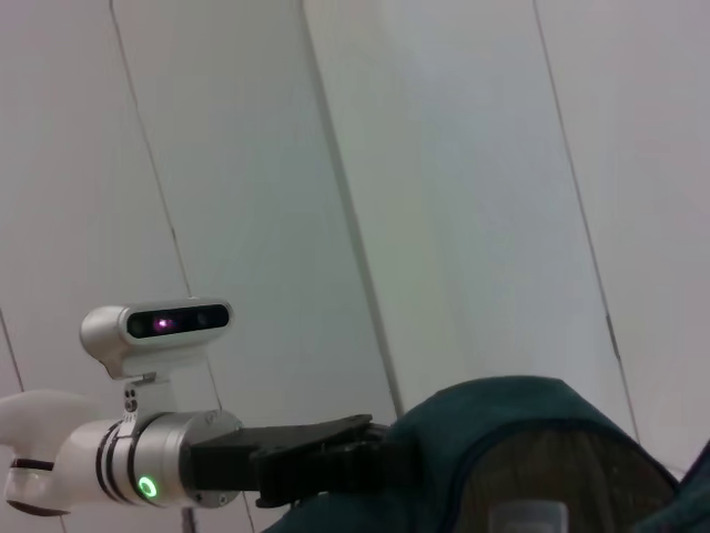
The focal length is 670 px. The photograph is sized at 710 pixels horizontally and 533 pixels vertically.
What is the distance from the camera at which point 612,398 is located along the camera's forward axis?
2.210 ft

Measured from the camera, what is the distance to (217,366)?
137.5cm

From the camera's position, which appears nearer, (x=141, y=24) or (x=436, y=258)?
(x=436, y=258)

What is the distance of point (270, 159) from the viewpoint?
1364 millimetres

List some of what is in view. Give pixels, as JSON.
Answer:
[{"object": "bag", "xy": [521, 443]}]

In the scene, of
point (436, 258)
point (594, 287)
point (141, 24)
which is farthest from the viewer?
point (141, 24)

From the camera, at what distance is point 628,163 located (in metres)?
0.56

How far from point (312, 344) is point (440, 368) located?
0.37m

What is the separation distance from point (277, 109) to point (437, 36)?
23.57 inches

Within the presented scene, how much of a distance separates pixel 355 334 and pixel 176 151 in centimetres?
51.8

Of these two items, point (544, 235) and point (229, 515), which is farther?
point (229, 515)

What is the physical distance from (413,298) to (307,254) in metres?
0.31

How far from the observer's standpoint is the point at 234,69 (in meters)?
1.34

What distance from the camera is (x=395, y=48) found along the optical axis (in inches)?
37.62

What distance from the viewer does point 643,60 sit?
20.24 inches

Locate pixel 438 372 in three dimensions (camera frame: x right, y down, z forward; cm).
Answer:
(13.0, 17.7, 114.0)

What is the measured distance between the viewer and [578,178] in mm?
630

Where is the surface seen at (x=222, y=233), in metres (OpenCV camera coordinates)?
(-0.283, -0.070, 1.358)
